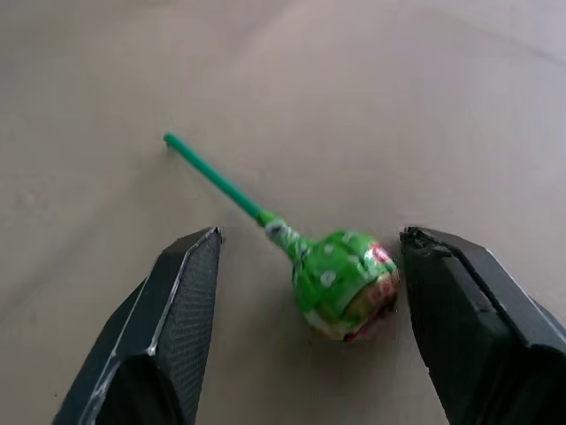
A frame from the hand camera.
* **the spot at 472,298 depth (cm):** 6.4
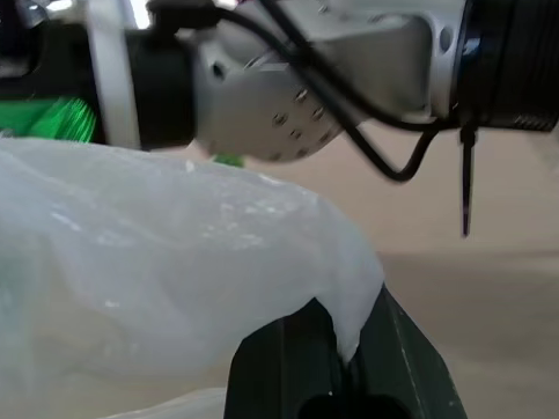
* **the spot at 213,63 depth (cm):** 16.6
